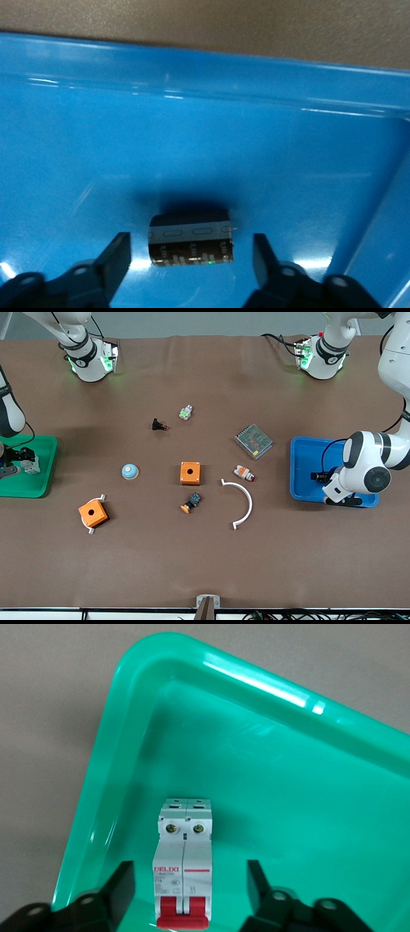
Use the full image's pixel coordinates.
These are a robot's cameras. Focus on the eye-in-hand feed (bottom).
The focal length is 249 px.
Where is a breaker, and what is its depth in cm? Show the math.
Position in the image: (184, 868)
Endpoints: (152, 864), (212, 864)
Span in pixels = 212 - 152 = 60 px
Actual span ≈ 3.5 cm
Depth = focal length × actual span / span in pixels = 249 × 3.5 / 60 = 14.5 cm
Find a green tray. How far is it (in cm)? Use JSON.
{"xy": [288, 803], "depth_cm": 20.1}
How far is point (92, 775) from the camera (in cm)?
16.6
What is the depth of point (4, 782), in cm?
19.5
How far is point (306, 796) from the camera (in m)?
0.199
